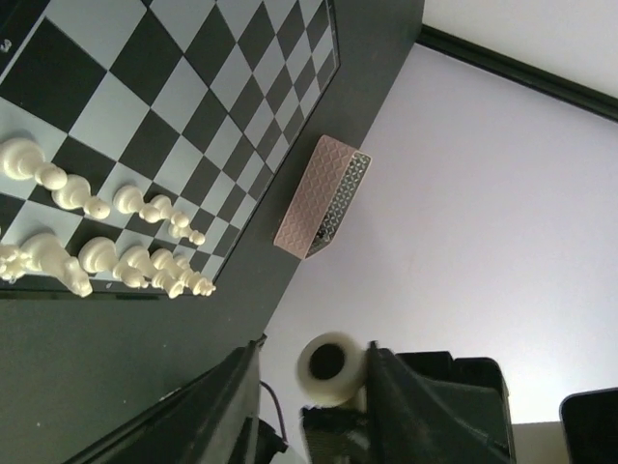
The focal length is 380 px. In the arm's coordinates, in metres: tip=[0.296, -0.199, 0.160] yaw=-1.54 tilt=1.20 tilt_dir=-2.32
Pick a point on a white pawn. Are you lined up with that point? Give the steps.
White pawn: pixel (22, 159)
Spot straight below the gripper: (313, 365)
Gap right in the image ≈ 0.012 m, after correcting for the viewing angle (in raw pixels, the point is left of the landing spot)
Gap up in the image ≈ -0.012 m, after correcting for the viewing angle (in raw pixels, the point is above the landing spot)
Image right, in the arm's axes = (cos(yaw), sin(yaw)) = (cos(-1.54), sin(-1.54)) = (0.031, -1.000)
Image up, in the arm's axes = (-sin(yaw), cos(yaw)) = (1.000, 0.031)
Move = gap right × image right + gap up × image up = 0.012 × (0.031, -1.000) + (-0.012) × (1.000, 0.031) = (-0.012, -0.012) m
Target = tip + move = (0.296, -0.199) + (-0.012, -0.012) = (0.284, -0.211) m
Distance to move = √((-0.012)² + (-0.012)²) = 0.017 m
Lined up (within 0.02 m)? 0.017 < 0.02, so yes
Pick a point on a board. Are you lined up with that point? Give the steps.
Board: pixel (183, 101)
Spot straight below the gripper: (313, 365)
Gap right in the image ≈ 0.090 m, after correcting for the viewing angle (in raw pixels, the point is left of the landing spot)
Gap up in the image ≈ -0.060 m, after correcting for the viewing angle (in raw pixels, the point is above the landing spot)
Image right, in the arm's axes = (cos(yaw), sin(yaw)) = (cos(-1.54), sin(-1.54)) = (0.031, -1.000)
Image up, in the arm's axes = (-sin(yaw), cos(yaw)) = (1.000, 0.031)
Move = gap right × image right + gap up × image up = 0.090 × (0.031, -1.000) + (-0.060) × (1.000, 0.031) = (-0.057, -0.092) m
Target = tip + move = (0.296, -0.199) + (-0.057, -0.092) = (0.239, -0.291) m
Distance to move = √((-0.057)² + (-0.092)²) = 0.108 m
Lined up (within 0.02 m)? 0.108 ≥ 0.02, so no
